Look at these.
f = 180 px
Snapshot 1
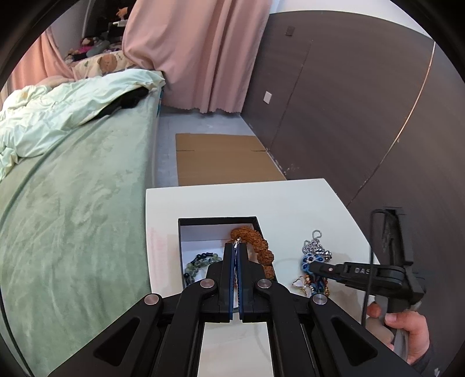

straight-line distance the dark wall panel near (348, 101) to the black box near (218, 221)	85.4 centimeters
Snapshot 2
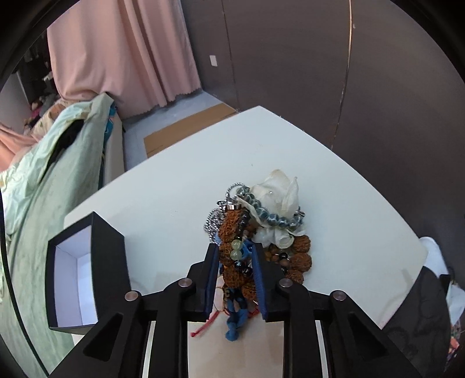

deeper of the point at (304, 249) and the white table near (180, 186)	the white table near (180, 186)
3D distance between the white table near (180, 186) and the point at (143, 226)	7.1 centimeters
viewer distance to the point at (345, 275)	13.2 centimeters
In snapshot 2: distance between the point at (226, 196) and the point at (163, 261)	10.0 centimeters
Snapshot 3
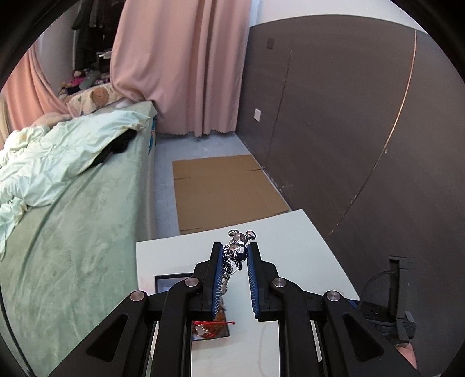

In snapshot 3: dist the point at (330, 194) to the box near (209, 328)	79.6 centimeters
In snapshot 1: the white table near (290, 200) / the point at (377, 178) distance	52.3 centimeters
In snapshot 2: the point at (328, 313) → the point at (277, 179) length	12.2 centimeters
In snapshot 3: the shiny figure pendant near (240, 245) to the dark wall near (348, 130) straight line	76.6 centimeters
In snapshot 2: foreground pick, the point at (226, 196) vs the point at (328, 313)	the point at (328, 313)
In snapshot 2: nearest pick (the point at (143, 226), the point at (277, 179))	the point at (277, 179)
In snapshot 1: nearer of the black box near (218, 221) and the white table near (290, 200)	the black box
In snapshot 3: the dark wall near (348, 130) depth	60.7 centimeters
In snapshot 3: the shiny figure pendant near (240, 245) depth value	12.1 centimeters
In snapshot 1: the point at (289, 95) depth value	101.5 centimeters
